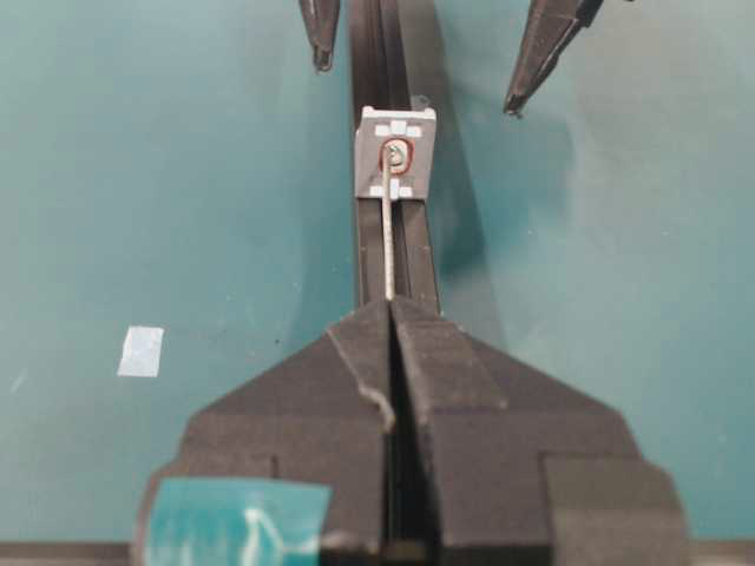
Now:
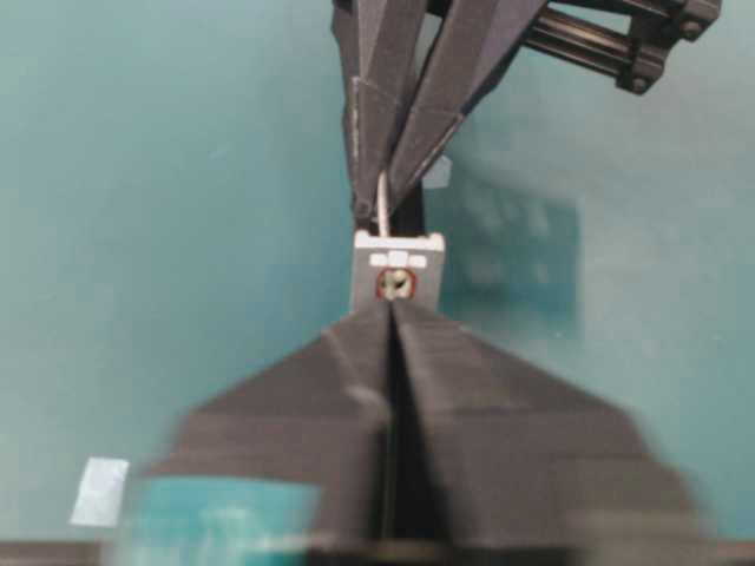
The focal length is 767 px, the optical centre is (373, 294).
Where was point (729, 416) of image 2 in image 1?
[676, 293]
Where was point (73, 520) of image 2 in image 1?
[120, 373]
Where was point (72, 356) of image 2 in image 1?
[107, 251]
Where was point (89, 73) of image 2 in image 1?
[102, 34]
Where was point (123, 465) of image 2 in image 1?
[159, 332]
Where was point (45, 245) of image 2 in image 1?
[75, 168]
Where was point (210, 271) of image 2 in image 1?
[224, 187]
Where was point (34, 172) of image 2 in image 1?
[60, 111]
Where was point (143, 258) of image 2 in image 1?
[163, 177]
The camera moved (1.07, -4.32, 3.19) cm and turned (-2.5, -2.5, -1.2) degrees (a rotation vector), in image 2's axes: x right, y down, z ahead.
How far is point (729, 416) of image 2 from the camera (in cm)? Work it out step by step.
Same point in image 1: (676, 293)
Lens distortion: small
Corrected for the turn = (676, 293) rotated by (2.5, 2.5, 1.2) degrees = (716, 266)
Shift in y = 266 - 416 = -150 px
Pixels from centre = 266 - 294 = -28 px
Depth = (focal length · move down - pixels from centre · move ahead) / shift = (767 · (-4.32) - (-28) · 3.19) / (-150) = (-3313.44 - (-89.32)) / (-150) = -3224.12 / (-150) = 21.5 cm
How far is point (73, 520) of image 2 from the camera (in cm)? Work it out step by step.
Same point in image 1: (120, 373)
Lens distortion: small
Corrected for the turn = (120, 373) rotated by (2.5, 2.5, 1.2) degrees = (156, 334)
Shift in y = 334 - 520 = -186 px
Pixels from centre = 334 - 294 = 40 px
Depth = (focal length · move down - pixels from centre · move ahead) / shift = (767 · (-4.32) - 40 · 3.19) / (-186) = (-3313.44 - 127.6) / (-186) = -3441.04 / (-186) = 18.5 cm
